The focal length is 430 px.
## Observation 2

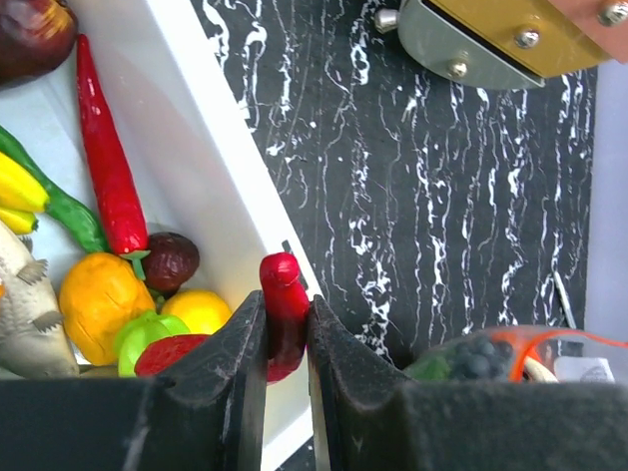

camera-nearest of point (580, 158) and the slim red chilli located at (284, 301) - the slim red chilli located at (284, 301)
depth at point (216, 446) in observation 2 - 0.053 m
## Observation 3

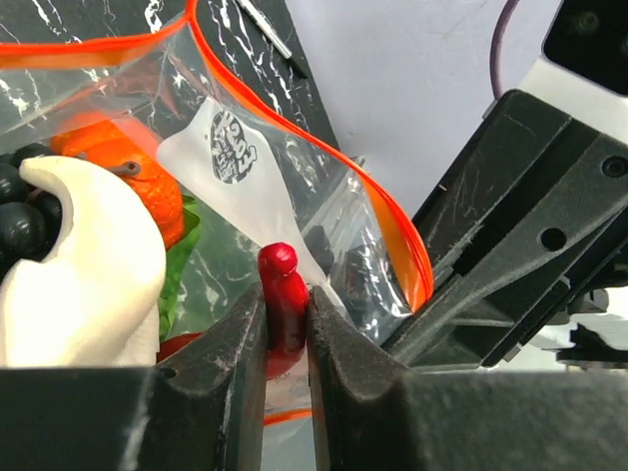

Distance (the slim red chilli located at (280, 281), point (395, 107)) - 0.569 m
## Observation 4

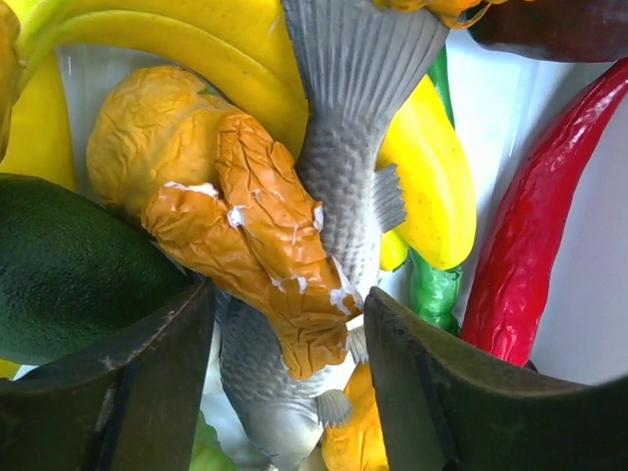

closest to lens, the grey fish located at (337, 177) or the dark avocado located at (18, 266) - the dark avocado
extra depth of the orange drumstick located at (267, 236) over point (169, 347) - 0.026 m
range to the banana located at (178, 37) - 0.121 m
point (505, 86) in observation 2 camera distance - 0.526 m
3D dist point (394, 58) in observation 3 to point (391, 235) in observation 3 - 0.529 m
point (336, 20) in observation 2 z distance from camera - 0.464 m
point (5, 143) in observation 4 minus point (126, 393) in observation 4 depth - 0.021 m
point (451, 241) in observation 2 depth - 0.582 m
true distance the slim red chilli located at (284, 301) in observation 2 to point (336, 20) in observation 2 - 0.424 m
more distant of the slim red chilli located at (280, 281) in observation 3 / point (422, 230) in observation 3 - point (422, 230) in observation 3
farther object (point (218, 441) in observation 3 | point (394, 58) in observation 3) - point (394, 58) in observation 3
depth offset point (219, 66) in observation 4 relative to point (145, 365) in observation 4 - 0.047 m
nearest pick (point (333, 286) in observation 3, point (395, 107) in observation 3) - point (333, 286) in observation 3
